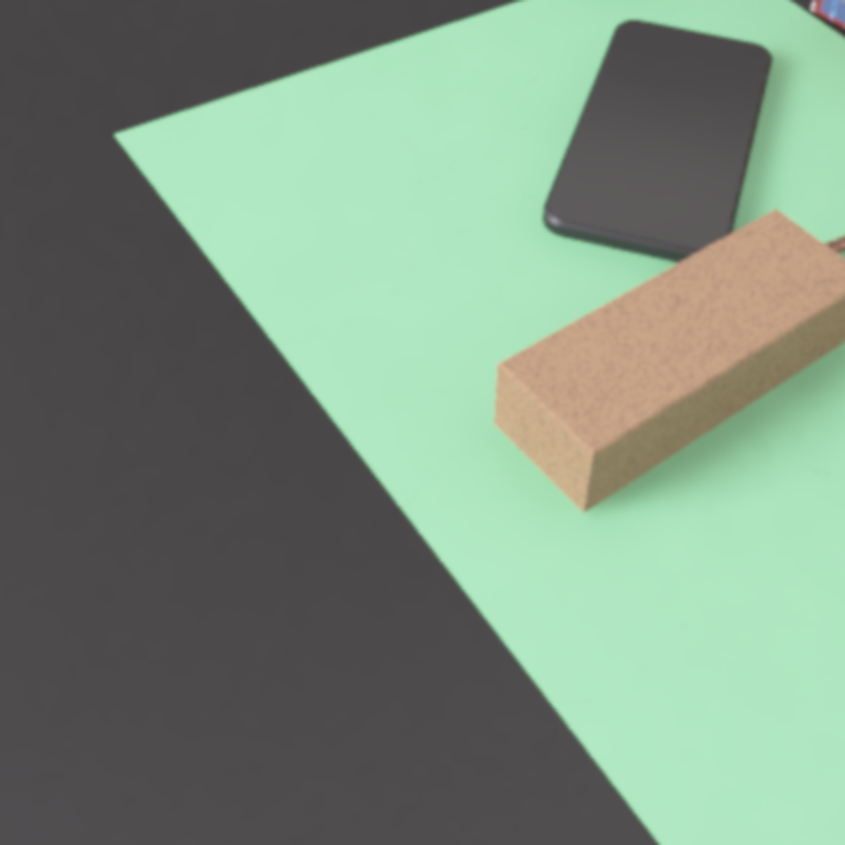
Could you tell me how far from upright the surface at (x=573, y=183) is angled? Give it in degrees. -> 90
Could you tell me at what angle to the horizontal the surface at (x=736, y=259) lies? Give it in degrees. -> 0
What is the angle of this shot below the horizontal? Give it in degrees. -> 50
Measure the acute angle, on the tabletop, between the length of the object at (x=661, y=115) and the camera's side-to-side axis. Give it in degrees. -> 72
